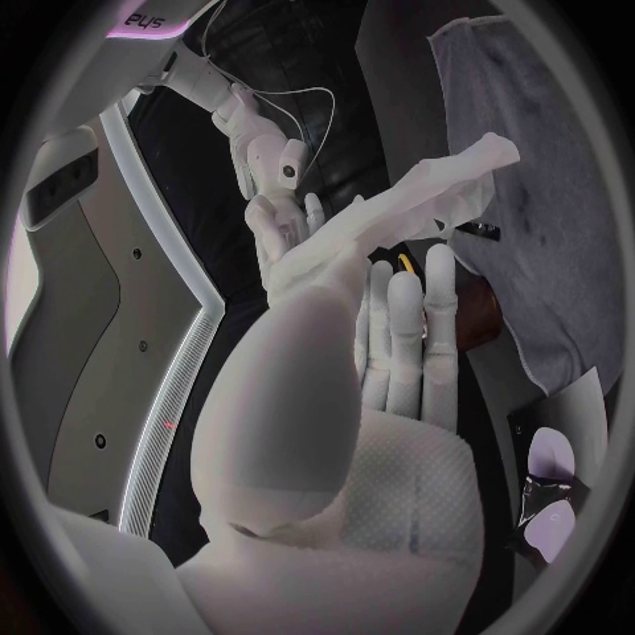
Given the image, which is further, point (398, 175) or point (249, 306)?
point (249, 306)

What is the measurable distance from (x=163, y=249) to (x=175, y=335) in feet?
1.665

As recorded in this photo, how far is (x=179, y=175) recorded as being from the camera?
85.6 cm

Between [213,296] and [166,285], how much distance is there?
1.413 feet

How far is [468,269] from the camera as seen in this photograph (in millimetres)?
222

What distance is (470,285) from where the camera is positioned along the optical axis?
0.660 ft

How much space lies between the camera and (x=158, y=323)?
91.4cm

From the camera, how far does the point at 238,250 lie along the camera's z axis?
118.6 centimetres

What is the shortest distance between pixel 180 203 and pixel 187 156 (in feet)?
0.982

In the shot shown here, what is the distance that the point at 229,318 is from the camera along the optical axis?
1427 mm

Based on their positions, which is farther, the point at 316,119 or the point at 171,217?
the point at 171,217

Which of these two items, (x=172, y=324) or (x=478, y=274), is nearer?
(x=478, y=274)

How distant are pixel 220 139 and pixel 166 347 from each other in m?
1.110

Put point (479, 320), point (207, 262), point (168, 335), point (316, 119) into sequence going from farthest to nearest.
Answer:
point (207, 262) > point (168, 335) > point (316, 119) > point (479, 320)

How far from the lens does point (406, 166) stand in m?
0.376

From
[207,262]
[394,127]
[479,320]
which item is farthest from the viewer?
[207,262]

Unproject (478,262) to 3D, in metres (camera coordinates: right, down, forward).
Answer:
(0.233, -0.066, 0.197)

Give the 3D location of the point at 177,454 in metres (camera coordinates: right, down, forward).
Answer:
(-0.929, 0.715, 0.825)

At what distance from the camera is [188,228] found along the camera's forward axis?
3.603ft

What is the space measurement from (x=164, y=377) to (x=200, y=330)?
41.6cm

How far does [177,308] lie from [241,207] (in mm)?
743

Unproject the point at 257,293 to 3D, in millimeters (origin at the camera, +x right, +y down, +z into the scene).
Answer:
(-505, -165, 1397)

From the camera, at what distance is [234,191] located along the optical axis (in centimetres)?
92.2
